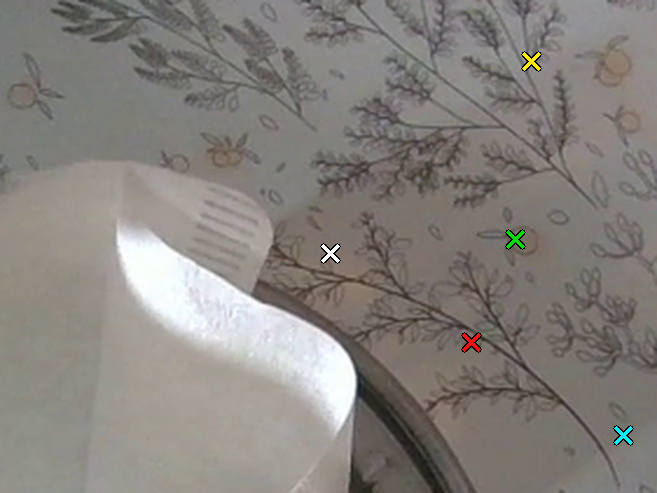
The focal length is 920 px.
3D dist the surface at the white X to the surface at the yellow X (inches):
3.7
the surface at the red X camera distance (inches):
11.0
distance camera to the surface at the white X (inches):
11.0
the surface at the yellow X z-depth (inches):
11.9
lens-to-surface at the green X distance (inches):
11.4
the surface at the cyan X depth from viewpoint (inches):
11.1
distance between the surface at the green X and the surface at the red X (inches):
1.4
